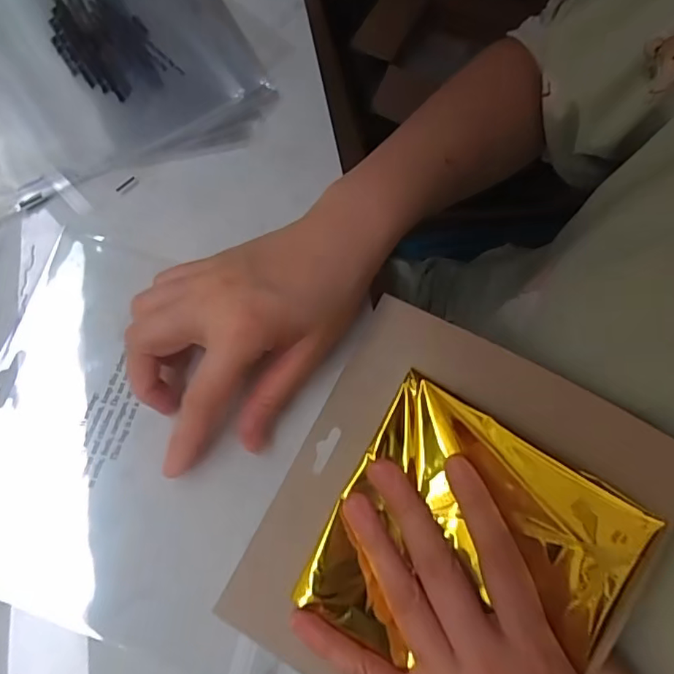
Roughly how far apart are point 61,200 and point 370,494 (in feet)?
0.848

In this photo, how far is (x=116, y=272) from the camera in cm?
30.4

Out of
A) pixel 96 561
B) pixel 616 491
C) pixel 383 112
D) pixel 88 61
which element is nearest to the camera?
pixel 616 491

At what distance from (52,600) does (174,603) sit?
62 millimetres

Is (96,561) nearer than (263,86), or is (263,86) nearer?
(96,561)

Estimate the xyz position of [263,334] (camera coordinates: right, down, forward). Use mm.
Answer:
(-38, -3, 253)

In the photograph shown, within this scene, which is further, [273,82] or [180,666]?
[273,82]

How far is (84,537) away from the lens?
0.894ft

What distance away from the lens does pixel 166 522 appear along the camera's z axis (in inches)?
11.05

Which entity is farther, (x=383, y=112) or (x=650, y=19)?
(x=383, y=112)

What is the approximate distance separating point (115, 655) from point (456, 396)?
214mm

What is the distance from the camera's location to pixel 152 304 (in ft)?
0.846

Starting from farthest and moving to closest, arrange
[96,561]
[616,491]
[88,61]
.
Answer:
1. [88,61]
2. [96,561]
3. [616,491]

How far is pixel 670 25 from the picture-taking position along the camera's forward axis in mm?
253

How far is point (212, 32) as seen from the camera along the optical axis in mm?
346

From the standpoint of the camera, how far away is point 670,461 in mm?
227

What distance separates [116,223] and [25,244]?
0.057 m

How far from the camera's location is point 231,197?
331mm

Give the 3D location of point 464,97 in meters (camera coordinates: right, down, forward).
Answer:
(0.080, -0.154, 0.325)

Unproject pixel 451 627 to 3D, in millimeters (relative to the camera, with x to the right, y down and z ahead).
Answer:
(50, 130, 262)

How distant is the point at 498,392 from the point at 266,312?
12.4 centimetres

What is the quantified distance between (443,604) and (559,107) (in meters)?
0.278

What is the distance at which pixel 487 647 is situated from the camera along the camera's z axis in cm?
25.9
